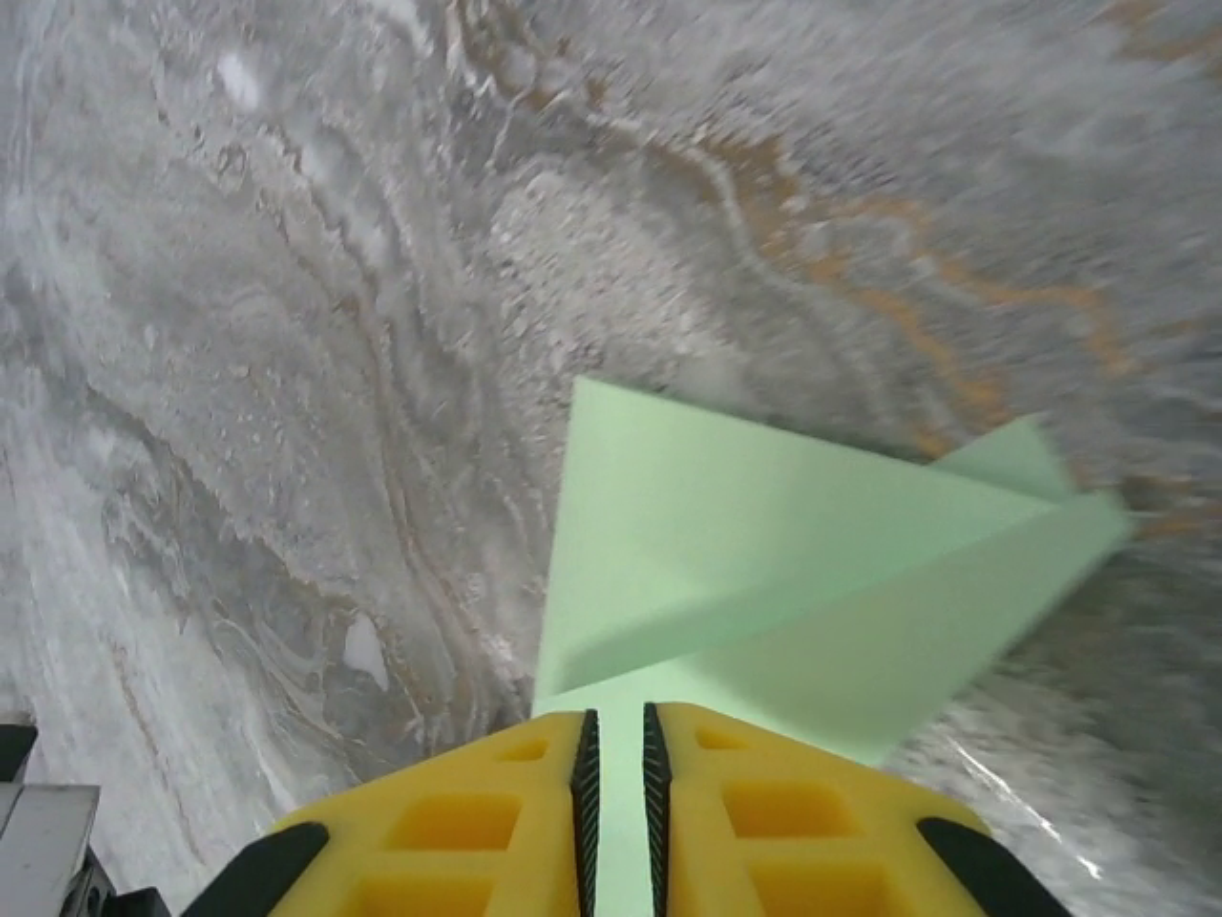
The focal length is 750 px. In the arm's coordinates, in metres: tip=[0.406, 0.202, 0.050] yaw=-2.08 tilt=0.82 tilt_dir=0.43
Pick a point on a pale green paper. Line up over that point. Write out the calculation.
Pale green paper: at (795, 583)
Going straight down, the gripper lands at: (762, 677)
Offset right in the image ≈ 0.006 m
Offset up in the image ≈ 0.015 m
Image right, in the arm's axes = (cos(yaw), sin(yaw)) = (cos(-2.08), sin(-2.08)) = (-0.487, -0.873)
Image up, in the arm's axes = (-sin(yaw), cos(yaw)) = (0.873, -0.487)
Move = offset right × image right + offset up × image up = 0.006 × (-0.487, -0.873) + 0.015 × (0.873, -0.487) = (0.010, -0.013) m
Target = tip + move = (0.406, 0.202) + (0.010, -0.013) = (0.416, 0.189) m
Length of the move = √(0.010² + (-0.013)²) = 0.016 m
Lined up before moving (within 0.02 m)? 0.016 < 0.02, so yes
